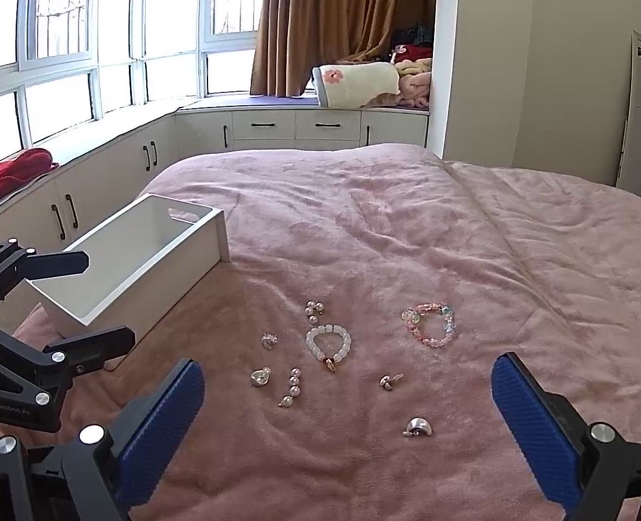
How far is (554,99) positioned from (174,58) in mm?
2541

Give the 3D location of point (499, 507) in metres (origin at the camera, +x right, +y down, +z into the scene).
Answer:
(0.153, 0.222, 0.229)

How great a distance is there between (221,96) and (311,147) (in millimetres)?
945

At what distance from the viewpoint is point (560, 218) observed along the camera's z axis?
76.2cm

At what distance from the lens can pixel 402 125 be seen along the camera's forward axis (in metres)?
1.796

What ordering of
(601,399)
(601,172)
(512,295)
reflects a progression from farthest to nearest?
(601,172) → (512,295) → (601,399)

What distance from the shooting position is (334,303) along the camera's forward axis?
1.684 feet

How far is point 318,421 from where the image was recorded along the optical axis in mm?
353

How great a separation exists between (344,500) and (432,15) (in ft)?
8.081

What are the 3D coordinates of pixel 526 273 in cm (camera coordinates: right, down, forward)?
(33.6, 2.3, 51.2)

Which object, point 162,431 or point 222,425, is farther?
point 222,425

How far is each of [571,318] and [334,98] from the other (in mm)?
1612

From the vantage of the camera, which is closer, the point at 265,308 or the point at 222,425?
the point at 222,425

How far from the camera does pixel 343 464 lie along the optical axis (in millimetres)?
308

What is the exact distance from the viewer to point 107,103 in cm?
198.9

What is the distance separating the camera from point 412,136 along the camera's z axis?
182.8 centimetres

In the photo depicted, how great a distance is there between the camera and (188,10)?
6.616 feet

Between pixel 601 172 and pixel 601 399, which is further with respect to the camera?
pixel 601 172

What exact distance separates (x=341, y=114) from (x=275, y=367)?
1.654 meters

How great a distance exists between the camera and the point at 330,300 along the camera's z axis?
1.703 feet

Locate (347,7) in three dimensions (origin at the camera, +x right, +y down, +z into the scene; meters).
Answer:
(0.140, -1.622, 1.857)

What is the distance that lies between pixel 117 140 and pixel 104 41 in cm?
124.0

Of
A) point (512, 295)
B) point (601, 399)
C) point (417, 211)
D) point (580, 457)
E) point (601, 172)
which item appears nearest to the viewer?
point (580, 457)
